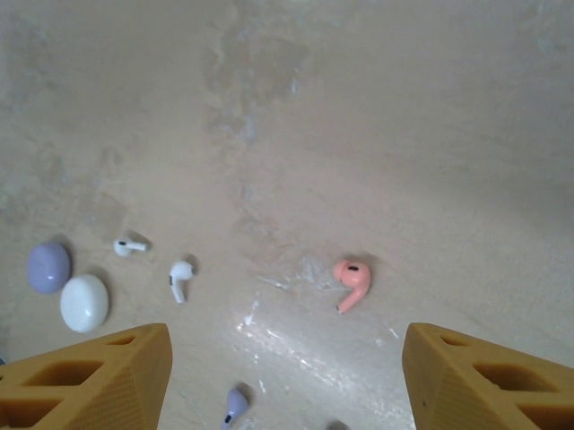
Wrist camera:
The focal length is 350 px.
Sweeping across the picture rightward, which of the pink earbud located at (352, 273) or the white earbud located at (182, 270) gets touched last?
The pink earbud
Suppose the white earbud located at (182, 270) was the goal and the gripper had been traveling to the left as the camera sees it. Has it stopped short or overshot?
Stopped short
